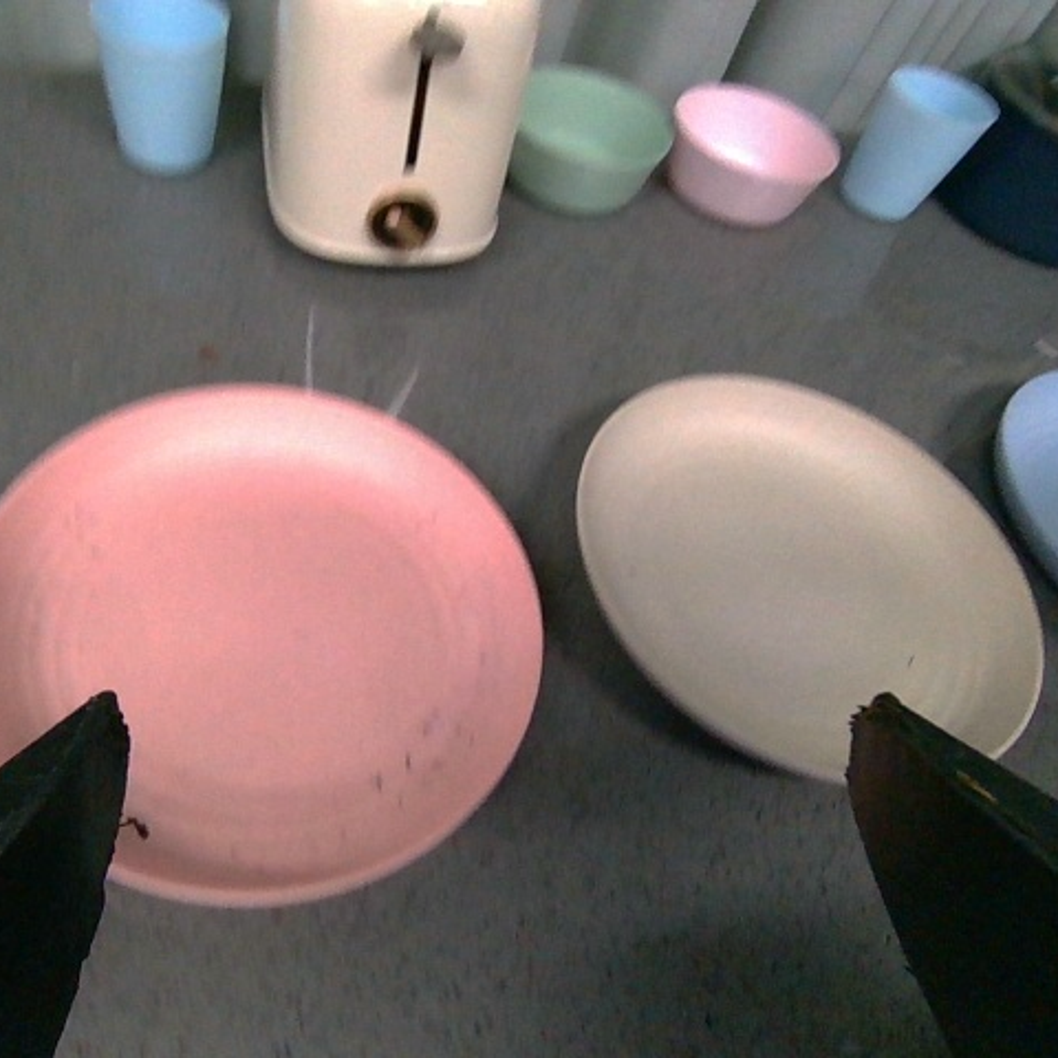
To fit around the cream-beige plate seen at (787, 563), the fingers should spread 8.4 inches.
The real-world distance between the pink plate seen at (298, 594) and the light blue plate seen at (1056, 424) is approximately 17.9 inches.
